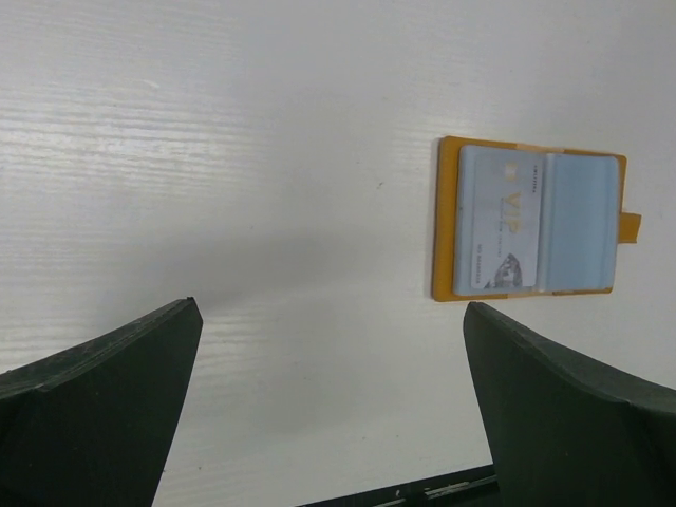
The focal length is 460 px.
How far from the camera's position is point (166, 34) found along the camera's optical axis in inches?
8.80

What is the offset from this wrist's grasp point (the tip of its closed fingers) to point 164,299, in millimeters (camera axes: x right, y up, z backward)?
(-87, -5, -85)

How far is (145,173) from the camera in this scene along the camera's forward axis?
22.6 centimetres

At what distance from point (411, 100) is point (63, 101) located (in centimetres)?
18.2

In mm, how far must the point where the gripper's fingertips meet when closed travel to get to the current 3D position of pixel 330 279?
116

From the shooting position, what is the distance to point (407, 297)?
0.284m

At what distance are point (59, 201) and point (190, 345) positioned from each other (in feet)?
0.404

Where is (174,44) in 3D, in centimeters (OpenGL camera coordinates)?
(-8.0, 10.2, -22.5)

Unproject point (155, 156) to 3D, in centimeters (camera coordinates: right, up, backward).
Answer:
(-8.9, 4.7, -22.7)

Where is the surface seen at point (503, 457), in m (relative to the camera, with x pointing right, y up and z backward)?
(0.041, -0.050, -0.111)

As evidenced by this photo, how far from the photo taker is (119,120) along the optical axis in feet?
0.721

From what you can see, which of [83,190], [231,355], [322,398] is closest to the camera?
[83,190]

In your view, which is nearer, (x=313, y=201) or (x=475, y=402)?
(x=313, y=201)

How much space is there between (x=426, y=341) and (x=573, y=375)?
0.695 ft

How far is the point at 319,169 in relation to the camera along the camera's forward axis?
25.7cm

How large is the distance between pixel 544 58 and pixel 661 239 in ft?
0.599

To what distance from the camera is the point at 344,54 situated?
0.256 meters

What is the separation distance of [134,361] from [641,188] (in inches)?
15.11

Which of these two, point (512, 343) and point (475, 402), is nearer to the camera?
point (512, 343)

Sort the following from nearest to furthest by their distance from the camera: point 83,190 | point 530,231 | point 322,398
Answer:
point 83,190
point 322,398
point 530,231

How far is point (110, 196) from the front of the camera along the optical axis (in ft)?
0.726

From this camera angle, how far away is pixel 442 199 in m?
0.281

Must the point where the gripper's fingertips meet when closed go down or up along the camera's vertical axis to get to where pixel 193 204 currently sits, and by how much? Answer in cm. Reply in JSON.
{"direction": "up", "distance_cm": 4.3}

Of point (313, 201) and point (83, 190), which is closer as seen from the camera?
point (83, 190)

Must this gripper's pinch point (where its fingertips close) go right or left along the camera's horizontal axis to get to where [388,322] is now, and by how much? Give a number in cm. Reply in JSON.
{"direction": "right", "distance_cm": 3.3}

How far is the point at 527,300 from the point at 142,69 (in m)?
0.276

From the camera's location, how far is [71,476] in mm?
82
